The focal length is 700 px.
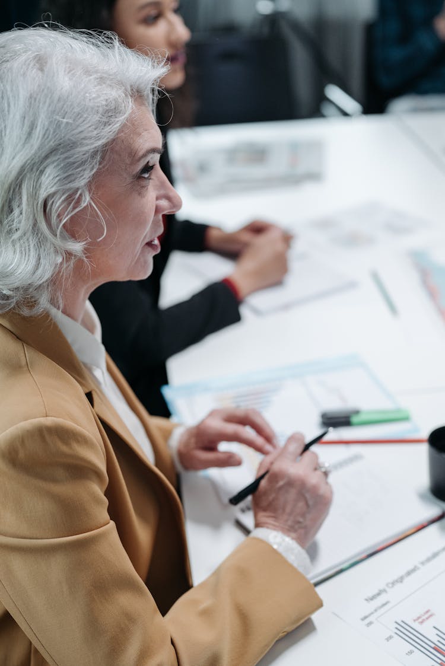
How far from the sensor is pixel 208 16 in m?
4.28

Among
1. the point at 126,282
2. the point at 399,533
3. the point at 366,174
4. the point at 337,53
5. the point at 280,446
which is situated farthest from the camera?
the point at 337,53

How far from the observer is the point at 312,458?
1.06 metres

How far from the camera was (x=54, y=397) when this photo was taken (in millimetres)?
791

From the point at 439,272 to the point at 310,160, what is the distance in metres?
0.91

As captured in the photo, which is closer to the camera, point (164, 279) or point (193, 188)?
point (164, 279)

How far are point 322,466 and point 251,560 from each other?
0.68ft

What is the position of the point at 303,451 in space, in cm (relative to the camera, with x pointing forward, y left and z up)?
(108, -13, -18)

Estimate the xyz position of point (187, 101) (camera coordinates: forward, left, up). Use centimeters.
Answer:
(226, 11, 75)

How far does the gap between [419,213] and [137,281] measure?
0.91m

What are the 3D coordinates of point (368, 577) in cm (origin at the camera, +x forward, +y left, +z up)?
(95, -20, -33)

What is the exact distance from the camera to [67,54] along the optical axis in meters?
0.82

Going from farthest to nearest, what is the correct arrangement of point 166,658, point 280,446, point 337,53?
point 337,53
point 280,446
point 166,658

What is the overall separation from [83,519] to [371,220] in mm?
1497

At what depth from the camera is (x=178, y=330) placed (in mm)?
1517

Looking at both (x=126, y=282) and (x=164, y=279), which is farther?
(x=164, y=279)

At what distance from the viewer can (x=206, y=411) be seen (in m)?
1.32

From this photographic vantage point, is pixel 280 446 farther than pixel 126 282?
No

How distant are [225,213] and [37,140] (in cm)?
150

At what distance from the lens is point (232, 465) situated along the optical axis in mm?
1135

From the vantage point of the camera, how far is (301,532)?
3.21 ft

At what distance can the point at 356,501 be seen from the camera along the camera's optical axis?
1078mm

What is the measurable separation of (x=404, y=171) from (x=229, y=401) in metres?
1.36
